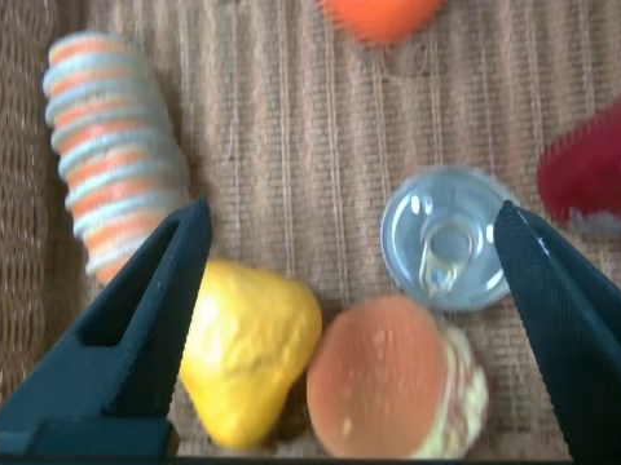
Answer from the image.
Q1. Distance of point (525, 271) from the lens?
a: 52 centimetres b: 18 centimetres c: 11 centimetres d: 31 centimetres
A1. c

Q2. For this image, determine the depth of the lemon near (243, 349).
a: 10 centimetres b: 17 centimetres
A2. b

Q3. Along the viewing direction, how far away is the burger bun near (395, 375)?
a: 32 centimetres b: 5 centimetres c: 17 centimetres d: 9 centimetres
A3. c

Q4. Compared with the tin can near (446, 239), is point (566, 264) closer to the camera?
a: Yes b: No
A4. a

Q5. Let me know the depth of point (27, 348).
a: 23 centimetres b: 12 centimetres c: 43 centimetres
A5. a

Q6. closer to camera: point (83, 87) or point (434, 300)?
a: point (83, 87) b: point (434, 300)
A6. b

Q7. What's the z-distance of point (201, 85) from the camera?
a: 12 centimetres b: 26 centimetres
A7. b

